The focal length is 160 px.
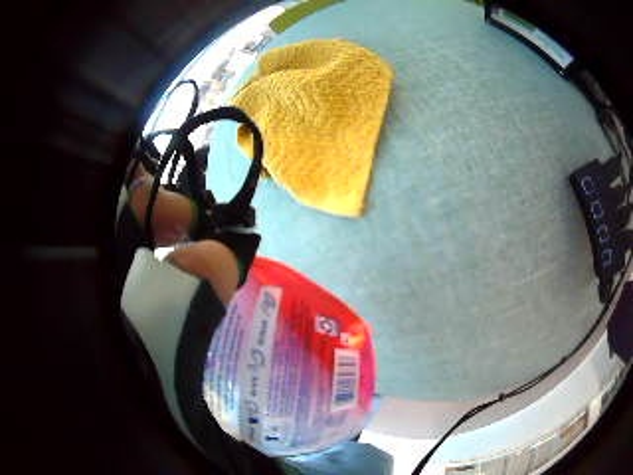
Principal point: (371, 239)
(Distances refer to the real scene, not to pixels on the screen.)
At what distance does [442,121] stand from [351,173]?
3.05 inches

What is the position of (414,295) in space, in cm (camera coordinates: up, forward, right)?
(-4.5, 12.3, 3.5)

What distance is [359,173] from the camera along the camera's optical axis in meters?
0.111

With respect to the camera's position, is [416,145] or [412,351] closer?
[416,145]

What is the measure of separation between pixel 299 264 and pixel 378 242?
90 mm

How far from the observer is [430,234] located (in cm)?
10.9

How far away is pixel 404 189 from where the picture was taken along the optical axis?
0.109 meters

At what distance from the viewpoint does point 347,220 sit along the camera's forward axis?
129 millimetres

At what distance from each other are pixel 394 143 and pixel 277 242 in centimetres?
15.5

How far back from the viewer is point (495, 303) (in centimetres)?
9.5

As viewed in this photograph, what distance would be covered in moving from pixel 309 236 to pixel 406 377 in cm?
19.6

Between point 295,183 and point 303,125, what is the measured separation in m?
0.050

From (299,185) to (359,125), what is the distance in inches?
2.69

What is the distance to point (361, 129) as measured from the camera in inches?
3.93

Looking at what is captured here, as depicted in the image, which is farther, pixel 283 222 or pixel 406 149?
pixel 283 222

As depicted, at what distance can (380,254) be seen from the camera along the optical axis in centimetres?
12.5

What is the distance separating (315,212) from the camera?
0.138m

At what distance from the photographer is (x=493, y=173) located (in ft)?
0.266

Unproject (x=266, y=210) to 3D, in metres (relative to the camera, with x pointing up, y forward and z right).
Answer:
(0.034, 0.164, -0.124)

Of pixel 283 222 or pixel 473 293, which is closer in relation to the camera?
pixel 473 293

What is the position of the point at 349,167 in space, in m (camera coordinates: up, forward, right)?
(0.053, 0.112, -0.016)
